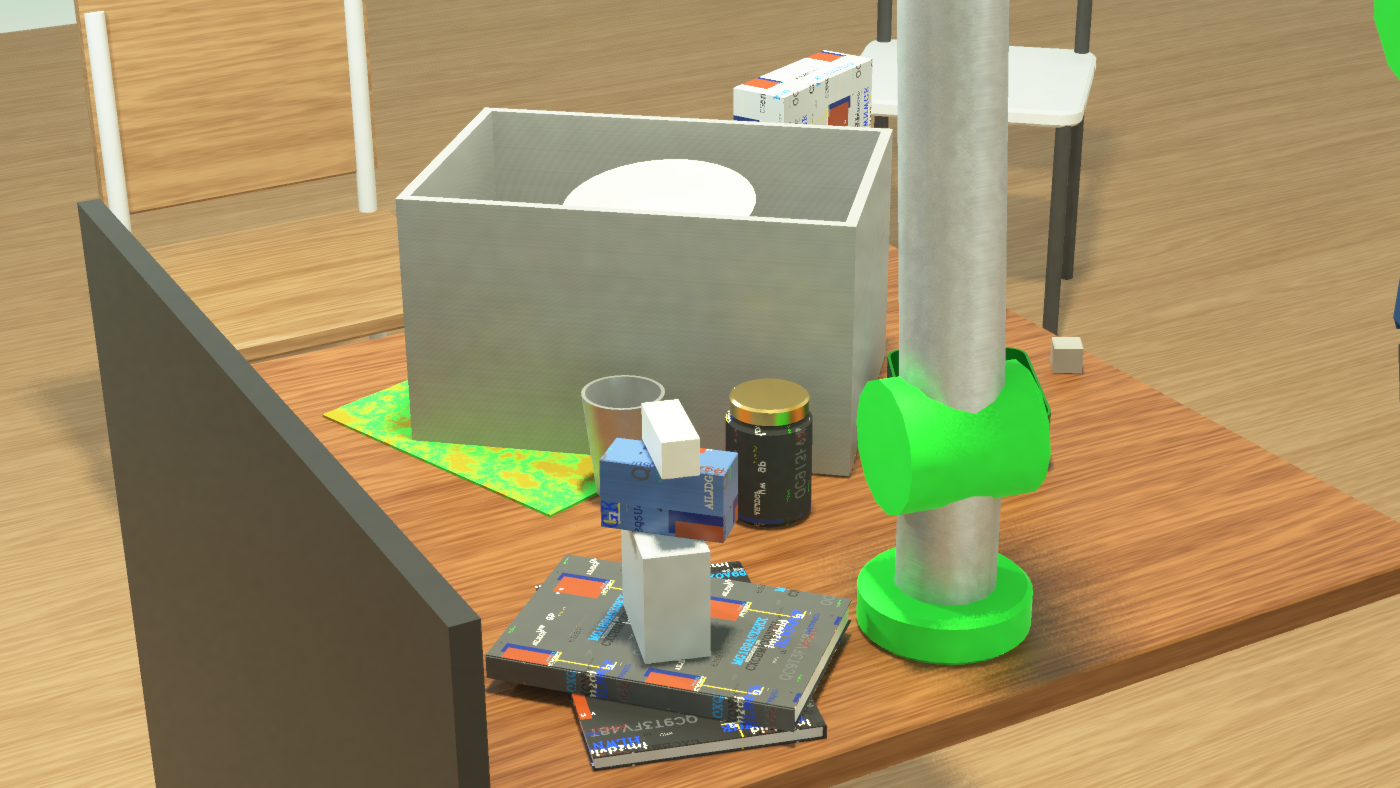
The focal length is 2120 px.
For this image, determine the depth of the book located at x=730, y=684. 4.7 ft
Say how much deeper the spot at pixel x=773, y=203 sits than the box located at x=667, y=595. 1.7 ft
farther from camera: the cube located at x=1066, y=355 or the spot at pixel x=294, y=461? the cube located at x=1066, y=355
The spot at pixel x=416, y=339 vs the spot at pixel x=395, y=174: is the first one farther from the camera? no
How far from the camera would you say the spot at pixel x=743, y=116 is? 6.7 ft
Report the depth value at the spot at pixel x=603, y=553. 5.4 ft
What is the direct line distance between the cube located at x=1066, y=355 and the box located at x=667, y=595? 2.1 ft
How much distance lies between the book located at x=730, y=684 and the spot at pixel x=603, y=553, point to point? 0.8 ft
